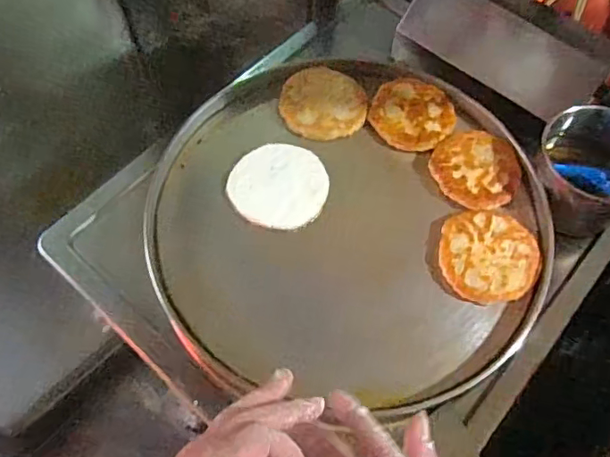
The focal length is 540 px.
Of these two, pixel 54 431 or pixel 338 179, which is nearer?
pixel 338 179

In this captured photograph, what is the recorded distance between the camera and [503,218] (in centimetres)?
71.5

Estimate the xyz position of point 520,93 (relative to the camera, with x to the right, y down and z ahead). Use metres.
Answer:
(0.766, -0.481, 1.931)

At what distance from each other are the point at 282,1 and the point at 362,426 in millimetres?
1828

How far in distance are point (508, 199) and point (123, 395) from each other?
1020 millimetres

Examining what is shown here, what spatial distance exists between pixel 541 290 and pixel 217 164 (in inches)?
18.14

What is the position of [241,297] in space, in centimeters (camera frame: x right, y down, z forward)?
(-7.7, 8.4, 65.9)

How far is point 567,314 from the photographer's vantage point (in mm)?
736

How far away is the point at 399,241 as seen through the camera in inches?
28.46

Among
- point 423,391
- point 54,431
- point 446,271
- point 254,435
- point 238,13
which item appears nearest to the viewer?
point 254,435

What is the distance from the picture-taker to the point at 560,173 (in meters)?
0.734

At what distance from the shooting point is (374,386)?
24.85 inches

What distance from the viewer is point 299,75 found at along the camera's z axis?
0.834 m

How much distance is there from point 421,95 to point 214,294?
0.428m

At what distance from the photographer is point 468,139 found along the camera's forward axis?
0.774 m

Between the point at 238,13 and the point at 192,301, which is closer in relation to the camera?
the point at 192,301

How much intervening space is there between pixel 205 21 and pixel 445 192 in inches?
57.76

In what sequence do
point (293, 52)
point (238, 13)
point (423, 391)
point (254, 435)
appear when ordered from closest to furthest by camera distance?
point (254, 435)
point (423, 391)
point (293, 52)
point (238, 13)

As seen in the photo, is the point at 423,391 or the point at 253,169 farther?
the point at 253,169

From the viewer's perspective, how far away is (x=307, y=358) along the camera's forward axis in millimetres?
646

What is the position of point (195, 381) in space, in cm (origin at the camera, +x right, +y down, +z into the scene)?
(-13.4, 18.7, 66.2)

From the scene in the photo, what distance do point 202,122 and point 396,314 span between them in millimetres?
386

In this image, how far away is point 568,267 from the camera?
75.9cm
